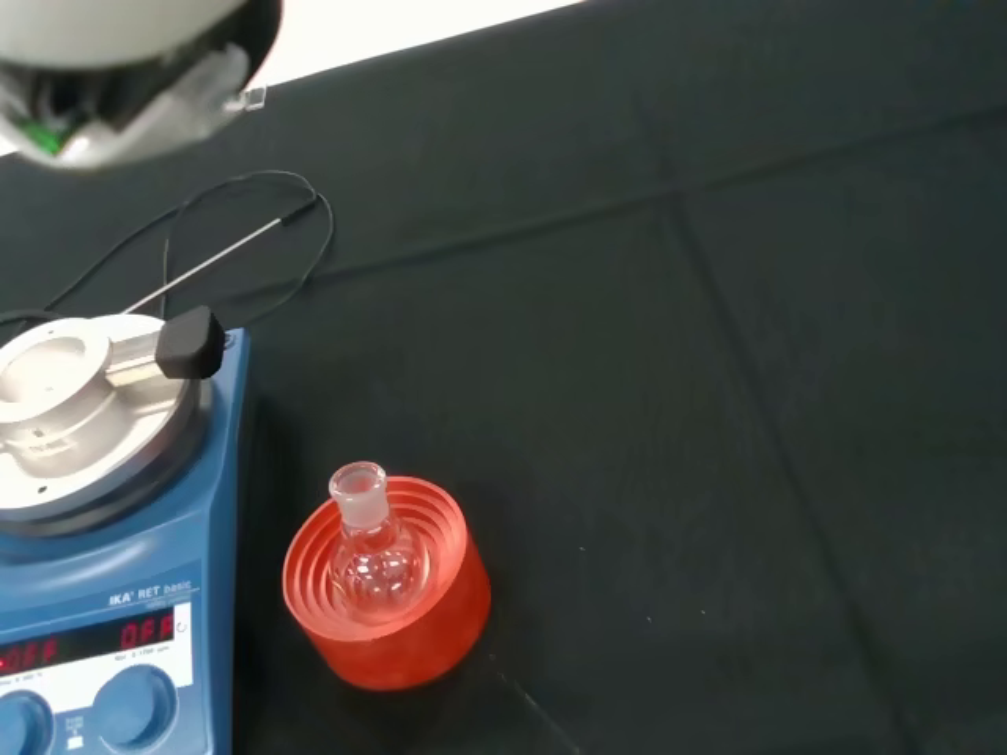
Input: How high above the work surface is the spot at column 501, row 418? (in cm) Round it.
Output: 0
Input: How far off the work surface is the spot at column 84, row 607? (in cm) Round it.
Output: 5
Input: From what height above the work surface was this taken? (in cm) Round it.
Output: 42
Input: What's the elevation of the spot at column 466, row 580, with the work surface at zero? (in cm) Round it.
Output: 4
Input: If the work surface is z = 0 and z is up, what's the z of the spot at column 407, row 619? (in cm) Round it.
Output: 5
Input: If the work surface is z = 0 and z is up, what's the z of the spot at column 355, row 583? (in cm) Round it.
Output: 4
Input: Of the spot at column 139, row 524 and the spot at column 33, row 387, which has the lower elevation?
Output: spot at column 139, row 524
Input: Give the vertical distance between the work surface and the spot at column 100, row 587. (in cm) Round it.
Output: 6
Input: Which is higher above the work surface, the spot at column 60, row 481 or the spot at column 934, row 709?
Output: spot at column 60, row 481
